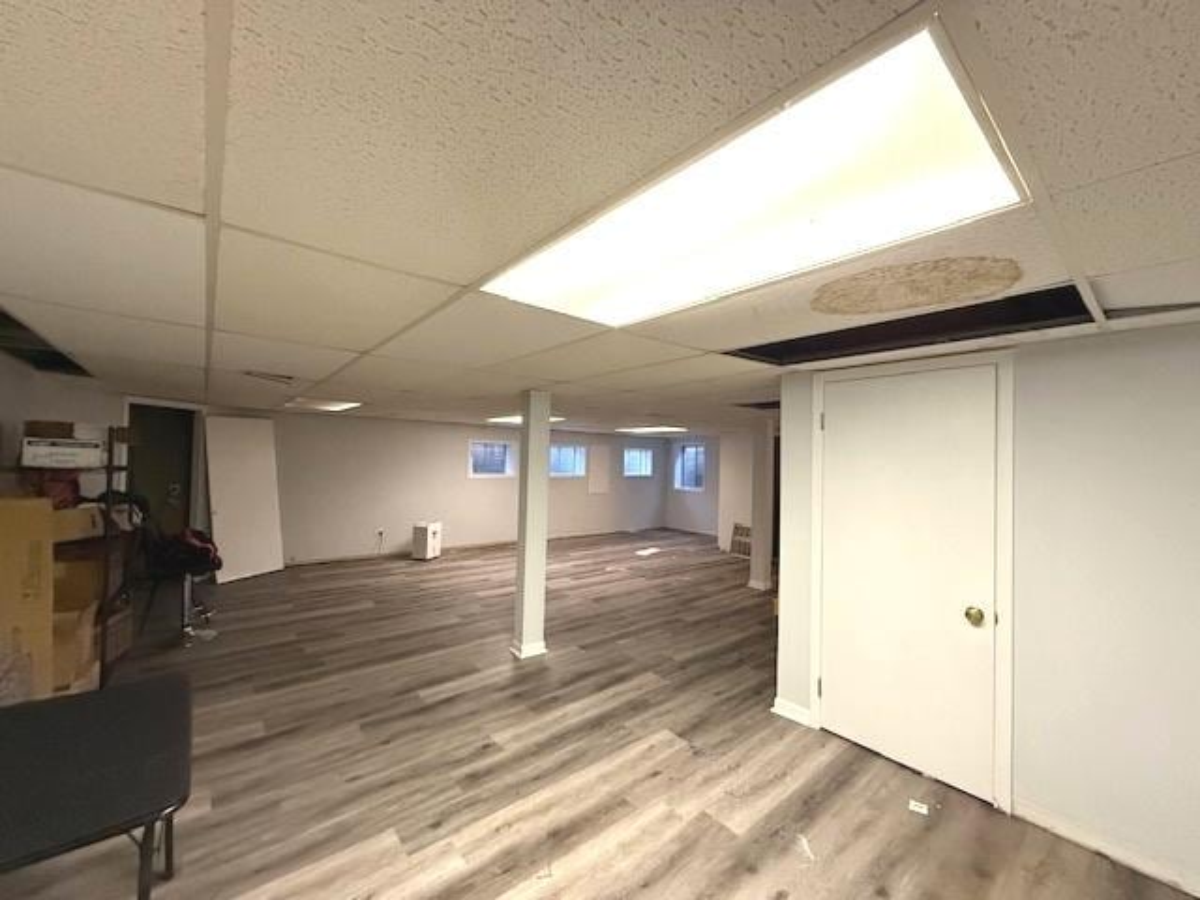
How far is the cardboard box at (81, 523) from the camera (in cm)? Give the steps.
Opposite edges: (52, 528), (103, 519)
Actual size ~ 28.3 cm
Size in the image = sqrt((103 - 52)**2 + (528 - 519)**2) = 52 px
Focal length ~ 480 px
Distance from the camera = focal length * actual size / size in the image = 480 * 28.3 / 52 = 261.2 cm
